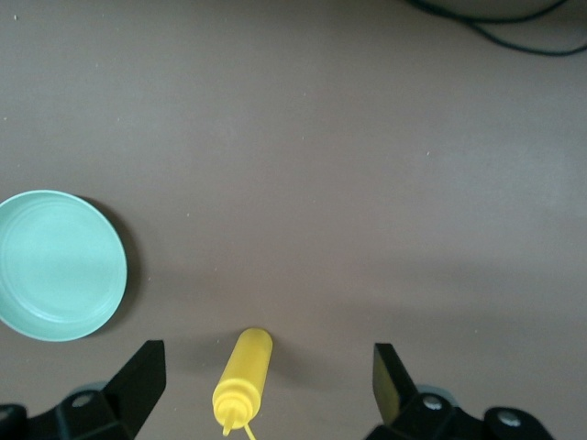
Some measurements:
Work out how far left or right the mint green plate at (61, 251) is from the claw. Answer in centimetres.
29.9 left

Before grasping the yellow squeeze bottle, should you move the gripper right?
No.

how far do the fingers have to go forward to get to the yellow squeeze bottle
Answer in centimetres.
16.0

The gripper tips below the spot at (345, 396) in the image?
No.

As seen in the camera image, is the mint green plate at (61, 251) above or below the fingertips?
Above.

